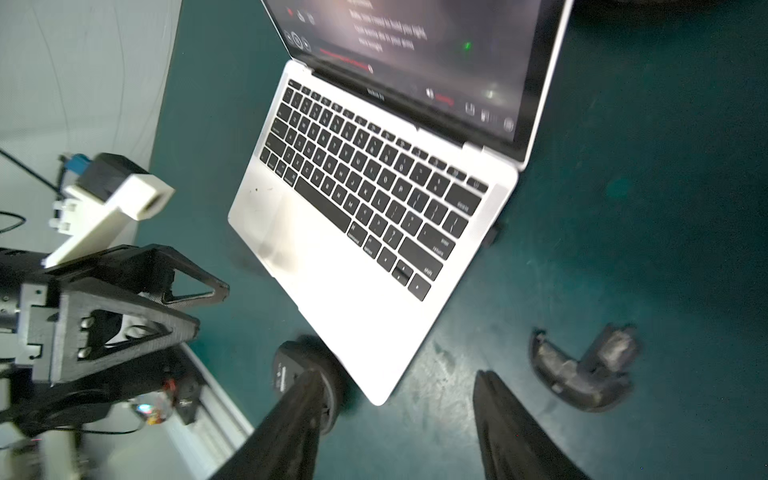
Operator: Tell me the along-axis distance from the gripper's tips to the silver laptop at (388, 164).
Robot: About 18.9 centimetres.
Operator: For alignment with the silver laptop, how much vertical motion in the tool frame does the gripper need?
Robot: 3.1 centimetres up.
Operator: What side-to-side motion aligns the claw with the silver laptop?
Robot: 0.3 centimetres left.
